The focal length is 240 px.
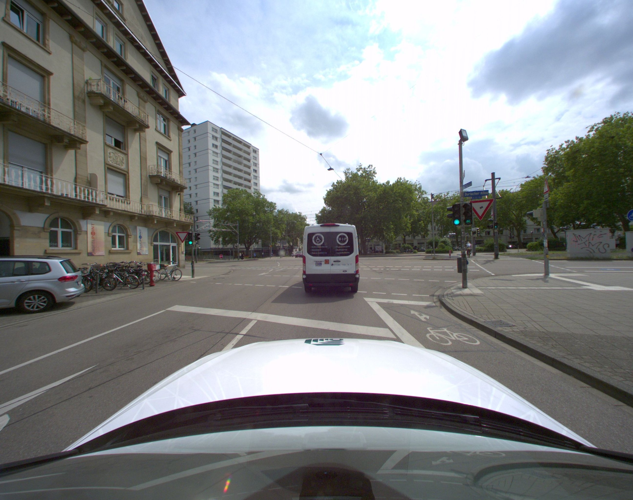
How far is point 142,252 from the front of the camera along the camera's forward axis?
19084 millimetres

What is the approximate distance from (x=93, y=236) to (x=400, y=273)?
19.3 metres

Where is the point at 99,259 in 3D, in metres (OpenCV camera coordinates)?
(-14.36, 0.69, 15.34)

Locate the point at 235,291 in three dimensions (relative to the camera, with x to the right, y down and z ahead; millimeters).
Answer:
(-3458, 1729, 9585)

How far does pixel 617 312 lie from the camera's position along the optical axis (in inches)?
180

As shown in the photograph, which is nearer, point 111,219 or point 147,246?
point 111,219

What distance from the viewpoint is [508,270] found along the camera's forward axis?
1352 centimetres

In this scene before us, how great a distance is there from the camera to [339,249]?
7804 mm

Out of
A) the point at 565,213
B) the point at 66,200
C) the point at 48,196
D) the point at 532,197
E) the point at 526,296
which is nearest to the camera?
the point at 526,296

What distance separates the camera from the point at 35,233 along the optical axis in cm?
1203

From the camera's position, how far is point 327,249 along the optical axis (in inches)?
307

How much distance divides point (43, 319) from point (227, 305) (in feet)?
15.7

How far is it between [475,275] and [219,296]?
481 inches

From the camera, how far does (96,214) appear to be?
15374mm

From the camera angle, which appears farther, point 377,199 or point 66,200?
point 377,199

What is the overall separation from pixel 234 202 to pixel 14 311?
66.4 m

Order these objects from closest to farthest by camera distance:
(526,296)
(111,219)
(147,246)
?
(526,296) < (111,219) < (147,246)

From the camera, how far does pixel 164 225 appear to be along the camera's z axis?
859 inches

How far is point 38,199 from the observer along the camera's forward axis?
1188 cm

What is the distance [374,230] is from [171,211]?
42.4 m

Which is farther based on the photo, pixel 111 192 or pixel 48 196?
pixel 111 192

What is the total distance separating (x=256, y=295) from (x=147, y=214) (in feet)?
54.0

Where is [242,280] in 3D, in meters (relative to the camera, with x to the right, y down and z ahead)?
(-4.41, 1.78, 13.38)
